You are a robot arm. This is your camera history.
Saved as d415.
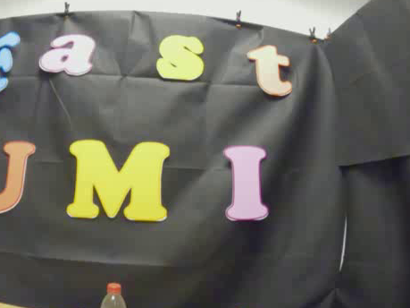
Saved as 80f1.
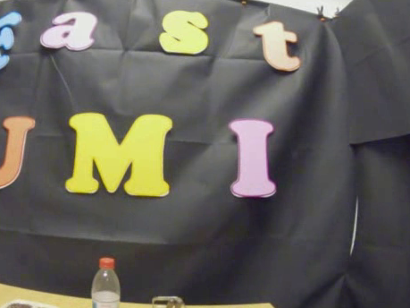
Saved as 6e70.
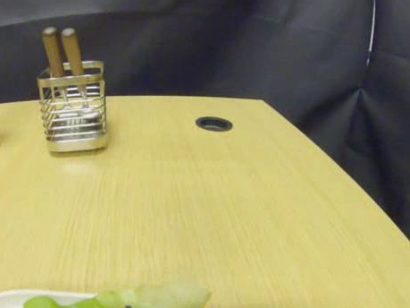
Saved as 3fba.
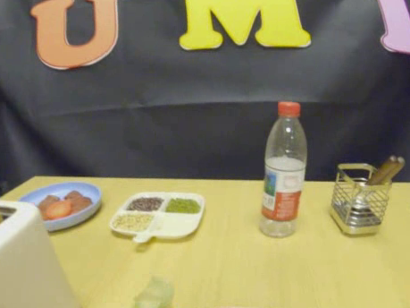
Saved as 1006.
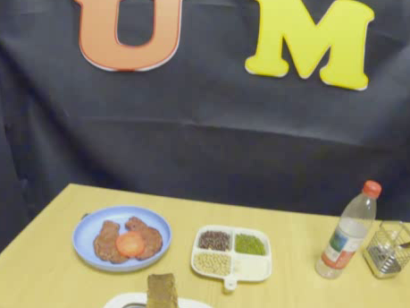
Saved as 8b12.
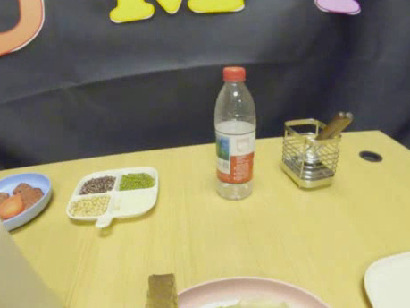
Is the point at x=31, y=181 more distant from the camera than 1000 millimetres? No
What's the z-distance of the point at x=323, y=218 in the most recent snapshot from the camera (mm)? Around 414 millimetres
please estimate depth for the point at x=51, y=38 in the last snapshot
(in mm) Around 646 millimetres
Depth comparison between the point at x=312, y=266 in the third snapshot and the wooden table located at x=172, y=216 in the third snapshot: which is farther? The wooden table located at x=172, y=216 in the third snapshot
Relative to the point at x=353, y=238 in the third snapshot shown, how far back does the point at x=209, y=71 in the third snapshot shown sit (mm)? Around 477 millimetres
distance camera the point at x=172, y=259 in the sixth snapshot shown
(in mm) Around 354 millimetres
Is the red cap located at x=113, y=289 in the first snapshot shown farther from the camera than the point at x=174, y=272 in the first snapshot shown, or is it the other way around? The point at x=174, y=272 in the first snapshot shown
